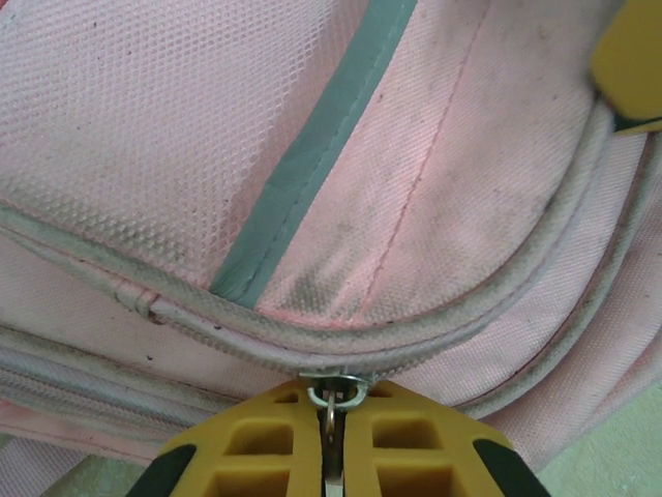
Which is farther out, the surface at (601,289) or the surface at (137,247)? the surface at (601,289)
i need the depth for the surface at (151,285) 7.3 centimetres
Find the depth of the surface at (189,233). 7.8 centimetres
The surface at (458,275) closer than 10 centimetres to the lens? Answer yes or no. yes
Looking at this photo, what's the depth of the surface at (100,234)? 7.4 centimetres
